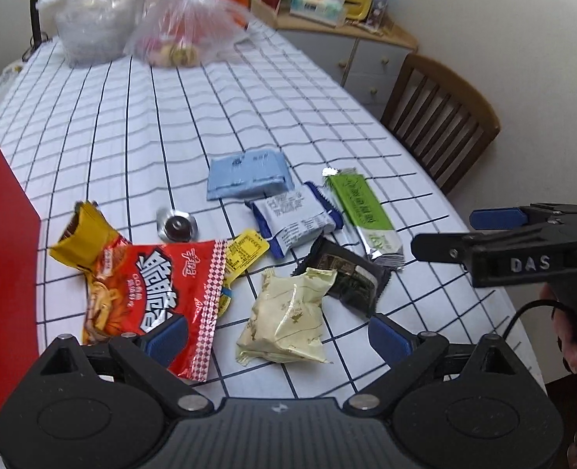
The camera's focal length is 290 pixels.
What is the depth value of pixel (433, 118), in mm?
around 894 millimetres
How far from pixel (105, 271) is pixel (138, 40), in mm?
around 483 millimetres
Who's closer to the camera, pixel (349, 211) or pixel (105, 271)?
pixel (105, 271)
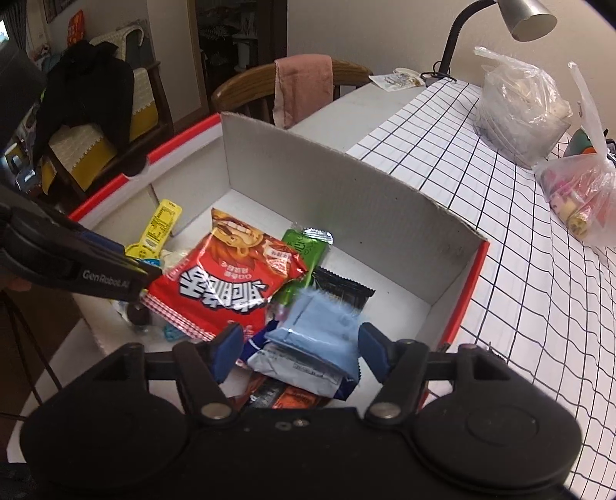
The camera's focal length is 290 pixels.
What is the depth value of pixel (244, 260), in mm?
around 217 millimetres
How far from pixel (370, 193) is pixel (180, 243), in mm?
around 207 millimetres
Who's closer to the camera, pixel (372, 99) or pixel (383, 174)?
pixel (383, 174)
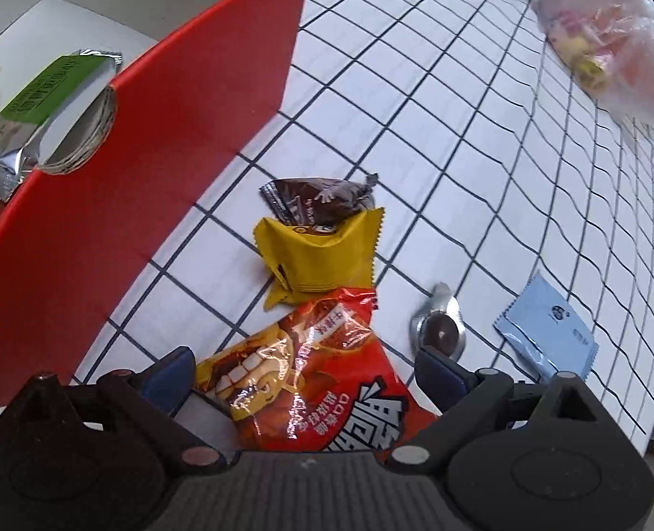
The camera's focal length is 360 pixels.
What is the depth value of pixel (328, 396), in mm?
around 141 millimetres
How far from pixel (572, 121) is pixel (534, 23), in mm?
around 154 millimetres
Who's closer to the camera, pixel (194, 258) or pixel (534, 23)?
pixel (194, 258)
